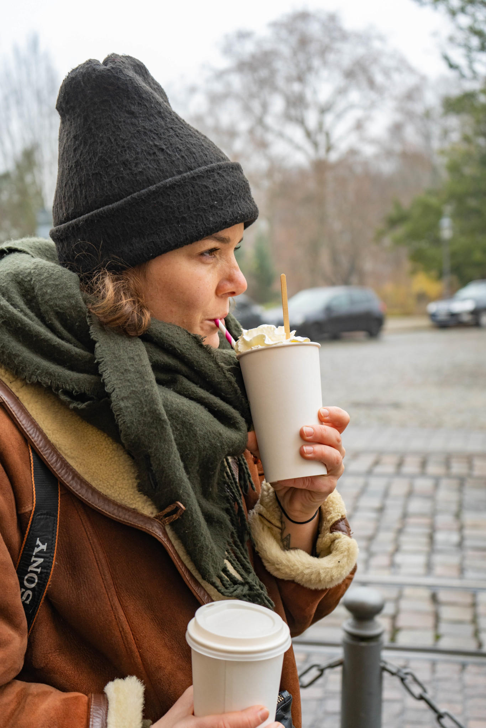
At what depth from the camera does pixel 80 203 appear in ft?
4.25

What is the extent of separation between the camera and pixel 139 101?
1.28 meters

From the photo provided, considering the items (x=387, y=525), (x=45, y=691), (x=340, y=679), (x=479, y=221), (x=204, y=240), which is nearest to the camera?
(x=45, y=691)

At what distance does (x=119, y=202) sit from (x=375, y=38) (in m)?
29.5

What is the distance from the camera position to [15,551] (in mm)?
1077

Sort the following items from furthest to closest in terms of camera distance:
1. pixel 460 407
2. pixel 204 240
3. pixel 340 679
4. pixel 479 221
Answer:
pixel 479 221 > pixel 460 407 > pixel 340 679 > pixel 204 240

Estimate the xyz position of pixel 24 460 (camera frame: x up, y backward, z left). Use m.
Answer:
(-0.16, -1.11, 0.36)

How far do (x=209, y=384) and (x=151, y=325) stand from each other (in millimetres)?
160

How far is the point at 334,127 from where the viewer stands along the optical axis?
27594 millimetres

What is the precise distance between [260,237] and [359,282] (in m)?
5.78

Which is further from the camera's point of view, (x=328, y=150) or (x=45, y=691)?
(x=328, y=150)

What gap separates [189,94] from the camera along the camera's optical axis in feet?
84.1

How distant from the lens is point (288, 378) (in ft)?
4.32

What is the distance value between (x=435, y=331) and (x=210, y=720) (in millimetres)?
23181

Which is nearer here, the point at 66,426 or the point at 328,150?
the point at 66,426

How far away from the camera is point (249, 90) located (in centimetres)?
2634

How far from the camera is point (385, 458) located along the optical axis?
6.88 metres

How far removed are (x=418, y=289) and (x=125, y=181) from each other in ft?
104

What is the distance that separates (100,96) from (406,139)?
29.8m

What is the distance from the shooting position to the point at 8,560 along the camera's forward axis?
3.38ft

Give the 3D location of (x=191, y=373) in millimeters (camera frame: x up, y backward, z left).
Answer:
(-17, -1270, 99)

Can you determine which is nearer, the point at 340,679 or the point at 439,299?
the point at 340,679

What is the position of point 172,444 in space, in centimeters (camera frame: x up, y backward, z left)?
(-14, -113, 12)
